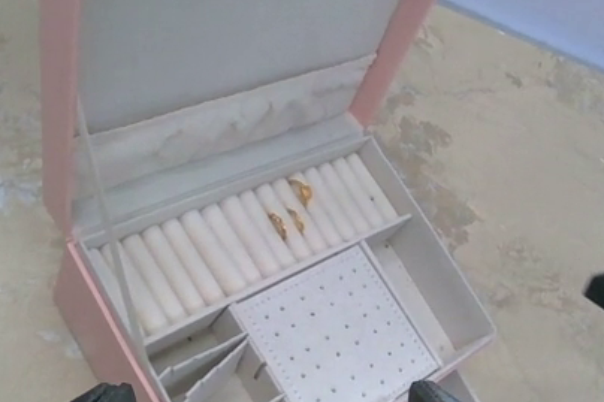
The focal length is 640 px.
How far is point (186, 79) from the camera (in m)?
0.32
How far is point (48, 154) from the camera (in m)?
0.31
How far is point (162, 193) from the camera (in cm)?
36.9
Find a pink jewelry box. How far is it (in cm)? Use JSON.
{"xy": [229, 30], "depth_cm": 31.3}
